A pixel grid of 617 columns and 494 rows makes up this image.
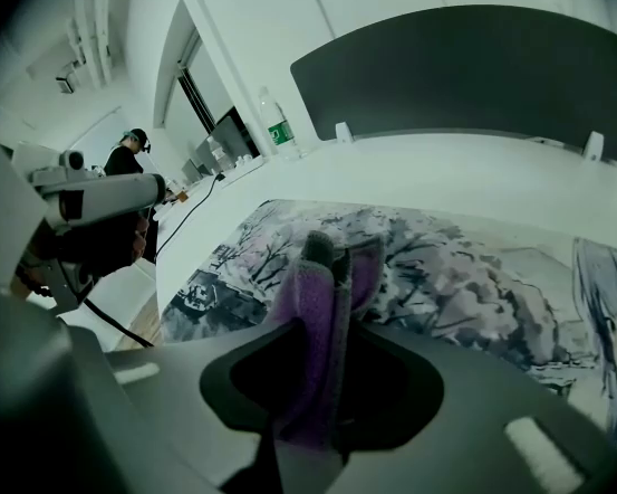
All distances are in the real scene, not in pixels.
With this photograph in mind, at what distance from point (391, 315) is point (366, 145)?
38.5cm

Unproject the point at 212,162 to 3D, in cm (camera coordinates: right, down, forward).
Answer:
(-70.1, -59.4, 106.0)

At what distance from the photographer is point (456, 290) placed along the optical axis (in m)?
0.09

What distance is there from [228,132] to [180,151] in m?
1.95

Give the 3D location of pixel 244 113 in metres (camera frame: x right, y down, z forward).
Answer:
(-0.310, -0.613, 0.638)

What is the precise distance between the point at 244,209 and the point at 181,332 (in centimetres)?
26.4

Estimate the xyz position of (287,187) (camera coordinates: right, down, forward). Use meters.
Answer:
(-0.046, -0.127, 0.346)

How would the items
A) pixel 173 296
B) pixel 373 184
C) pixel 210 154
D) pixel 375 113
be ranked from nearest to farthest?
pixel 373 184 → pixel 173 296 → pixel 375 113 → pixel 210 154

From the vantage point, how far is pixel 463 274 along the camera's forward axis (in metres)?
0.10

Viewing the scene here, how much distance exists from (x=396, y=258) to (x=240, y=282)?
0.18m

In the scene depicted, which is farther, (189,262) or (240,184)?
(240,184)

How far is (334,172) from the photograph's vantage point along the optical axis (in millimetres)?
305

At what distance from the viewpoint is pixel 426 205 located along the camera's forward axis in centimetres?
15.7

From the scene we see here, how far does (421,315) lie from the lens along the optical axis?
0.318 feet

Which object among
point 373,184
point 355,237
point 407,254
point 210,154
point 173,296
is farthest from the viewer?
point 210,154

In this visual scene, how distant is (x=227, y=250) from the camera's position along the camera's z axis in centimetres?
26.9

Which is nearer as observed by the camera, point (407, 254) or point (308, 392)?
point (308, 392)

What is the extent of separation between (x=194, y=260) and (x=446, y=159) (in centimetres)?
48.2

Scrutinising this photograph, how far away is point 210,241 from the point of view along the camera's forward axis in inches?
12.91

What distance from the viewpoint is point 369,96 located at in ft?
0.93

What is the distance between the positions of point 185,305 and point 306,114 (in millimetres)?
663

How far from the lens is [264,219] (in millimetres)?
286

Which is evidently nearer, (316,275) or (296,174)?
(316,275)
